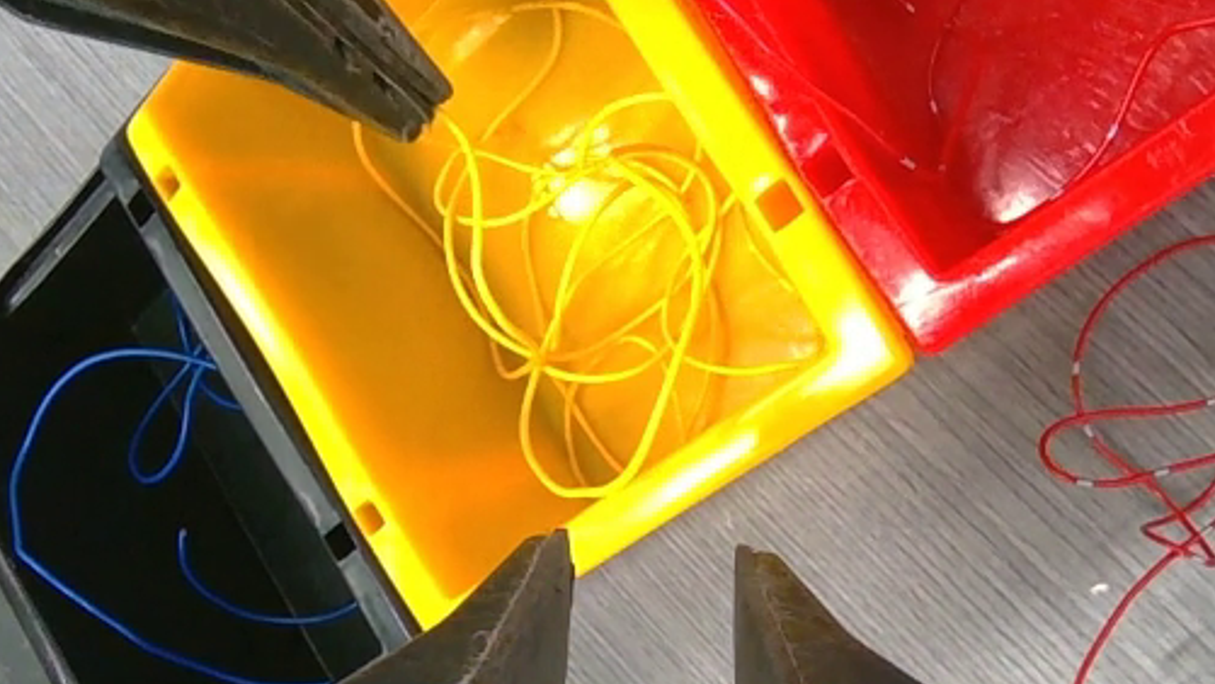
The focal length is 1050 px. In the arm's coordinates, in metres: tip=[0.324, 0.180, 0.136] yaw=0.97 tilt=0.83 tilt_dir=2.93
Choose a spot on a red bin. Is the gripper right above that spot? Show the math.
Red bin: pixel (1022, 37)
Going straight down, the gripper lands at: (850, 457)
Gap right in the image ~ 0.037 m
Gap up in the image ~ 0.096 m
Image right, in the arm's axes = (cos(yaw), sin(yaw)) = (cos(0.97), sin(0.97)) = (0.565, 0.825)
Image up, in the arm's axes = (-sin(yaw), cos(yaw)) = (-0.825, 0.565)
Move = gap right * image right + gap up * image up = 0.037 * (0.565, 0.825) + 0.096 * (-0.825, 0.565) = (-0.058, 0.085) m
Target = tip + move = (0.324, 0.180) + (-0.058, 0.085) = (0.266, 0.265) m
Distance to move = sqrt((-0.058)**2 + 0.085**2) = 0.103 m
Lined up (within 0.02 m)? 0.103 >= 0.02, so no
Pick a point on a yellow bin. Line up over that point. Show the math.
Yellow bin: pixel (493, 304)
Going straight down, the gripper lands at: (850, 457)
Gap right in the image ~ -0.091 m
Gap up in the image ~ 0.038 m
Image right, in the arm's axes = (cos(yaw), sin(yaw)) = (cos(0.97), sin(0.97)) = (0.565, 0.825)
Image up, in the arm's axes = (-sin(yaw), cos(yaw)) = (-0.825, 0.565)
Move = gap right * image right + gap up * image up = -0.091 * (0.565, 0.825) + 0.038 * (-0.825, 0.565) = (-0.083, -0.054) m
Target = tip + move = (0.324, 0.180) + (-0.083, -0.054) = (0.241, 0.126) m
Distance to move = sqrt((-0.083)**2 + (-0.054)**2) = 0.099 m
Lined up before moving (within 0.02 m)? 0.099 >= 0.02, so no
